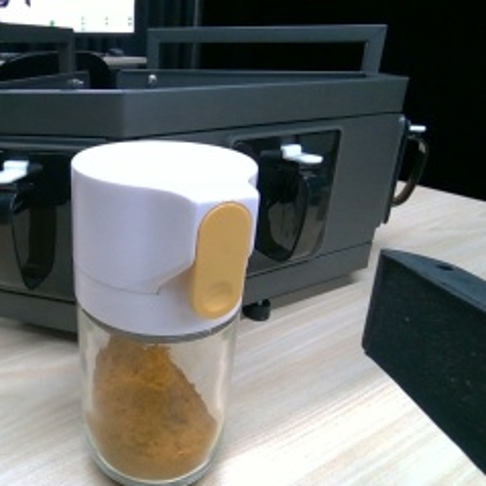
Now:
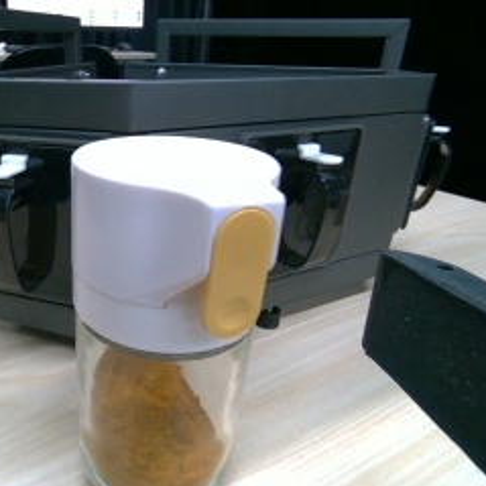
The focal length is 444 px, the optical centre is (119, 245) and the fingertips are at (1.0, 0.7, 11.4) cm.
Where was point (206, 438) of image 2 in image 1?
[199, 417]
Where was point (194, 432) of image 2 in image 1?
[188, 412]
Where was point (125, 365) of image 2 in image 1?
[126, 347]
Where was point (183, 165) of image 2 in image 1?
[174, 166]
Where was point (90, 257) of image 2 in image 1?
[90, 250]
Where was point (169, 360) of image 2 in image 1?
[164, 342]
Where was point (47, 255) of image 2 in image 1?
[48, 255]
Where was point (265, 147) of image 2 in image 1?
[250, 149]
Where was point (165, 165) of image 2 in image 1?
[156, 167]
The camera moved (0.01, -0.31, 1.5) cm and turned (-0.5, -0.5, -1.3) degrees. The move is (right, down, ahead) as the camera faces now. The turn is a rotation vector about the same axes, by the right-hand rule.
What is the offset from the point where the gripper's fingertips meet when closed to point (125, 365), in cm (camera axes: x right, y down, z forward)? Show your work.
In image 1: (126, 347)
Lens distortion: small
Without the rotation = (126, 347) rotated by (0.5, 0.5, 1.3) degrees = (128, 343)
Parallax in y = 343 - 365 = -22 px
Pixels from centre = 343 - 245 = 98 px
Depth = (focal length * move down - pixels from centre * move ahead) / parallax = (444 * (-0.31) - 98 * 1.5) / (-22) = (-137.64 - 147) / (-22) = -284.64 / (-22) = 12.9 cm
Right of the camera = (x - centre x) * depth / focal length = (125 - 119) * 12.9 / 444 = 0.2 cm
Down from the camera = (y - centre y) * depth / focal length = (365 - 245) * 12.9 / 444 = 3.5 cm
From the fingertips = (right, down, depth) - fingertips = (0.2, 3.5, 12.9) - (1.0, 0.7, 11.4) = (-0.8, 2.8, 1.5) cm
Is that point where the fingertips would close? no
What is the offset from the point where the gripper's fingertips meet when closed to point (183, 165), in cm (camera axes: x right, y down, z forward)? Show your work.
In image 1: (174, 166)
Lens distortion: small
Without the rotation = (174, 166) rotated by (0.5, 0.5, 1.3) degrees = (180, 163)
Parallax in x = 180 - 183 = -3 px, too small to triangulate
Estimated depth ≈ 10.8 cm
Right of the camera = (x - centre x) * depth / focal length = (183 - 119) * 10.8 / 444 = 1.6 cm
Down from the camera = (y - centre y) * depth / focal length = (165 - 245) * 10.8 / 444 = -1.9 cm
From the fingertips = (right, down, depth) - fingertips = (1.6, -1.9, 10.8) - (1.0, 0.7, 11.4) = (0.6, -2.6, -0.6) cm
Is that point where the fingertips would close? no
